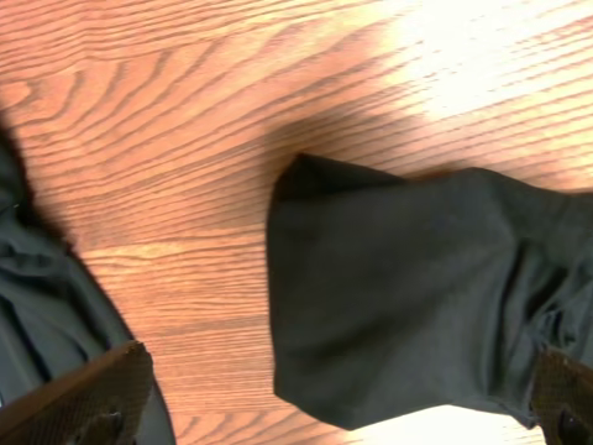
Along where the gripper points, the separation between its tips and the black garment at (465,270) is 142 mm.
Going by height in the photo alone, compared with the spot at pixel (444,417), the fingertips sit higher.
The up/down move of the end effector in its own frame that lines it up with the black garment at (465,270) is 64 mm down.
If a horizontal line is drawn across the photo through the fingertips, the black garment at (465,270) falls above it.
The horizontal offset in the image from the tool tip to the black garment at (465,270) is 76 mm right.
